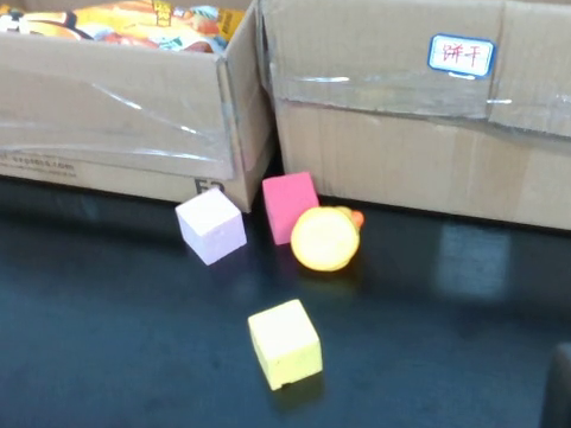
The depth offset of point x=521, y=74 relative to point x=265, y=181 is -11.3 cm.
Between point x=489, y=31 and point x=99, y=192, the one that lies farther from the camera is point x=99, y=192.
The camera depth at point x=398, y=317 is 49.3 cm.
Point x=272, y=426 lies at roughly 44.4 cm from the camera.
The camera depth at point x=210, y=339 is 48.9 cm.
